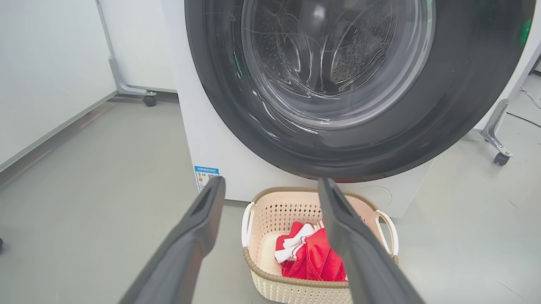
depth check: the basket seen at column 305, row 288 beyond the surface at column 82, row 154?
No
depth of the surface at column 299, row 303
0.413 metres
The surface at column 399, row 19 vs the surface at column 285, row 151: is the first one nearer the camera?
Yes
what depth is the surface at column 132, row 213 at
0.632 metres
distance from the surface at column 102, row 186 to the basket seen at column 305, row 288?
0.667 metres
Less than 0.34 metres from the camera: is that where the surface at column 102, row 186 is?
No
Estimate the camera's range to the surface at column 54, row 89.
0.801 metres
